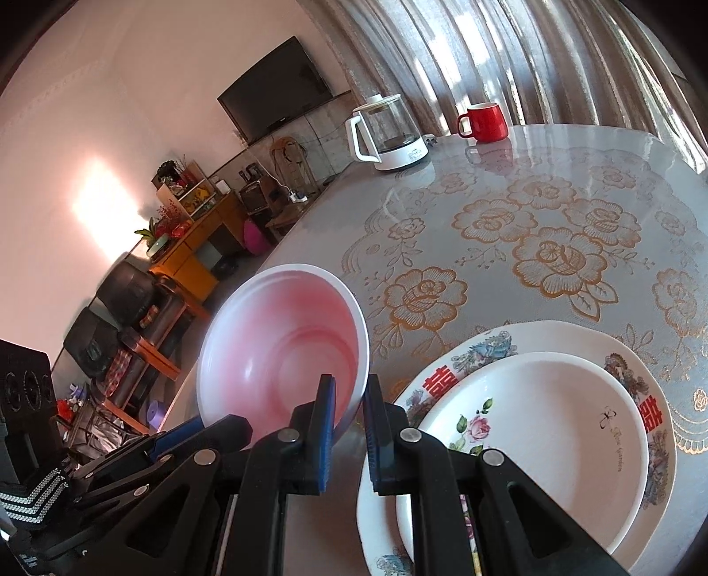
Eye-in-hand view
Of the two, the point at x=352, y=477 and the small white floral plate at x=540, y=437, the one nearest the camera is the small white floral plate at x=540, y=437.
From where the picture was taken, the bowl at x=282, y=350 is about 184 mm away.
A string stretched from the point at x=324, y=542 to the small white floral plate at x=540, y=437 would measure 171 mm.
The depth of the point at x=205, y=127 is 2031 mm.
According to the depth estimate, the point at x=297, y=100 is 1610 mm from the camera.
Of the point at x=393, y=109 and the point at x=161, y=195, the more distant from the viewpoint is the point at x=161, y=195.
